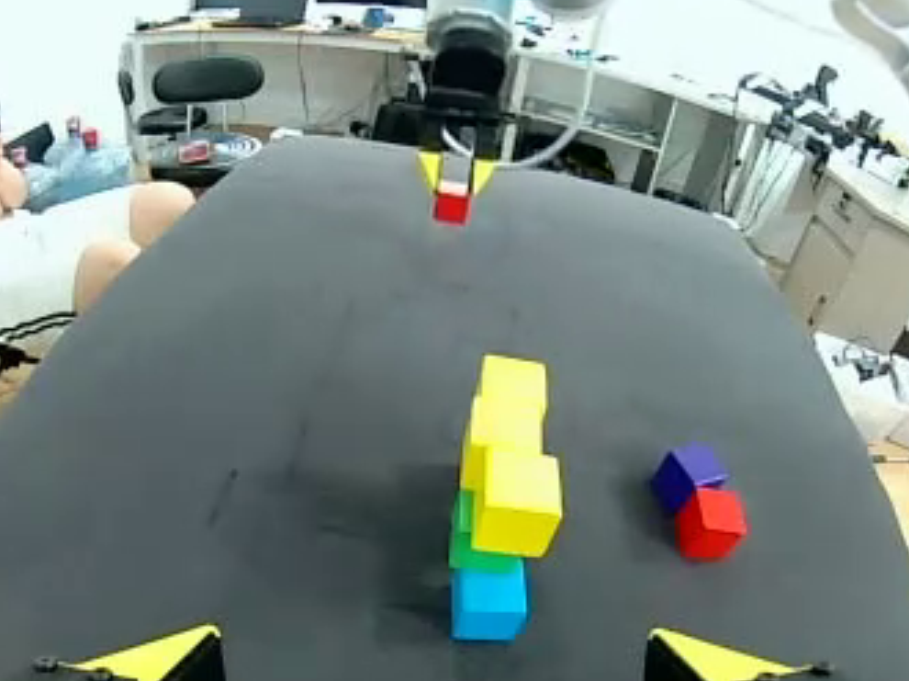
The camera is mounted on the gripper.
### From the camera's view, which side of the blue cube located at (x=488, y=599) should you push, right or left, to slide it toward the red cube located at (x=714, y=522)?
left

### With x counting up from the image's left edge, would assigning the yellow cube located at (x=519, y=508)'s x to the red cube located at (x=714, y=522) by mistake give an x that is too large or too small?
too small

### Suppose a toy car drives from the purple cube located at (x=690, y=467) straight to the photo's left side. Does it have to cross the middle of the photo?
yes

